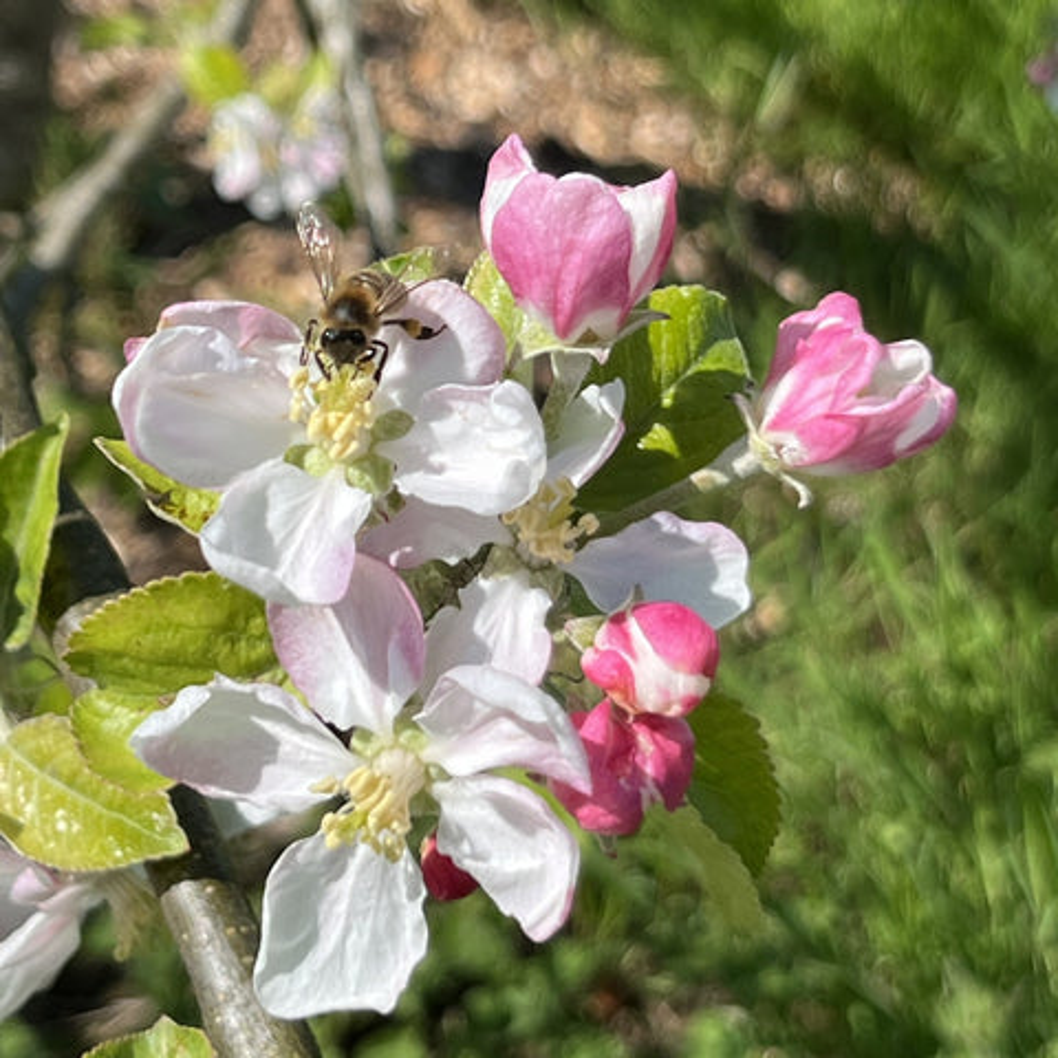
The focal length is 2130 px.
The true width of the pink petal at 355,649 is 1.3 centimetres.
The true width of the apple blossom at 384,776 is 3.7 centimetres.
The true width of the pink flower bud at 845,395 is 1.5 centimetres.
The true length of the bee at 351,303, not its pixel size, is 1.6 centimetres.
